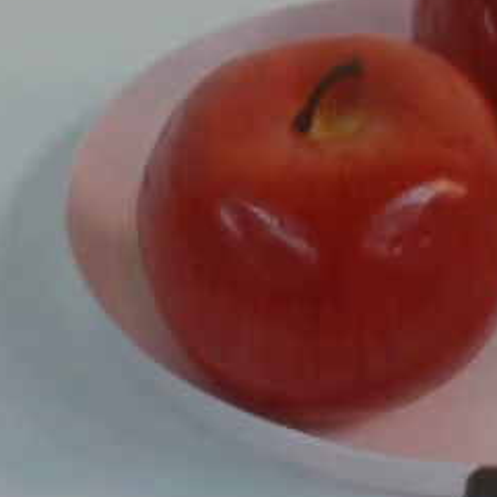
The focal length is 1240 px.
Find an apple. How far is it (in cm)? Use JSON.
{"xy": [333, 209], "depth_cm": 22.6}
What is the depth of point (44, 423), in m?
0.295
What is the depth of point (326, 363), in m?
0.238
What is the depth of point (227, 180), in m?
0.234
